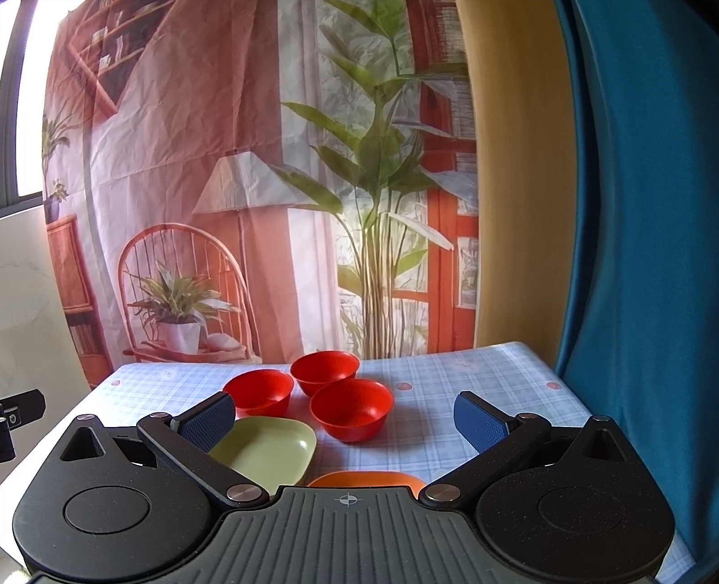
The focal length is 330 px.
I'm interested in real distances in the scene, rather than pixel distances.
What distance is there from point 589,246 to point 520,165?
237mm

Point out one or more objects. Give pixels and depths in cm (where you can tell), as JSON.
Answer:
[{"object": "teal curtain", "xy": [640, 270]}, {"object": "green square plate", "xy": [269, 448], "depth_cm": 43.3}, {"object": "orange plate", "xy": [366, 478], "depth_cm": 34.9}]

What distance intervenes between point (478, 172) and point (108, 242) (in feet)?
3.081

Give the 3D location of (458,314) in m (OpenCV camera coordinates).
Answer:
(0.215, 0.046, 0.713)

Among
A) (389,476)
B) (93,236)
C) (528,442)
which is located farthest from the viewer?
(93,236)

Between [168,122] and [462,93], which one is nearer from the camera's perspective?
[462,93]

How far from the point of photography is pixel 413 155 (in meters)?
0.636

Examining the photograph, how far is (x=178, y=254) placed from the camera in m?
0.732

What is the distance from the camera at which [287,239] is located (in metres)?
0.710

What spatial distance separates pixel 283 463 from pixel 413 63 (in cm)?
75.2

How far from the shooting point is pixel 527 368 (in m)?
0.588

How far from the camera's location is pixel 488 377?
580 millimetres

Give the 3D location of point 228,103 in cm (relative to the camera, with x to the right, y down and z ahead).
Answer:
(-28.1, -42.0, 62.2)

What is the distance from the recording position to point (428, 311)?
2.369 ft

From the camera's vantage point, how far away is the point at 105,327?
2.714 feet

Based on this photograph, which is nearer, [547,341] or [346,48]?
[346,48]

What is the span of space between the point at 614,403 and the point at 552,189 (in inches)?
19.57

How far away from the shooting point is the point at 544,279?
2.405 ft
